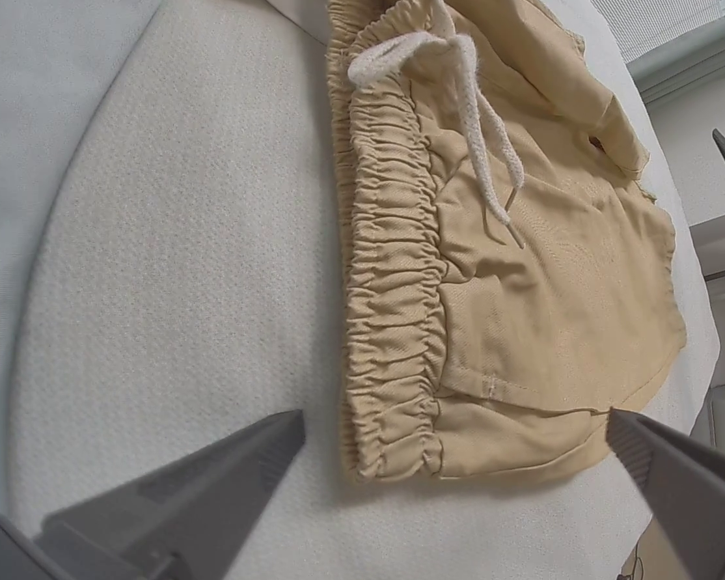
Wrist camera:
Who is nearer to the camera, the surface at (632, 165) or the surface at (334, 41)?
the surface at (334, 41)
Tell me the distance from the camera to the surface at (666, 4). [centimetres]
about 77.2 centimetres
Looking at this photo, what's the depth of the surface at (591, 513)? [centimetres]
about 15.1 centimetres
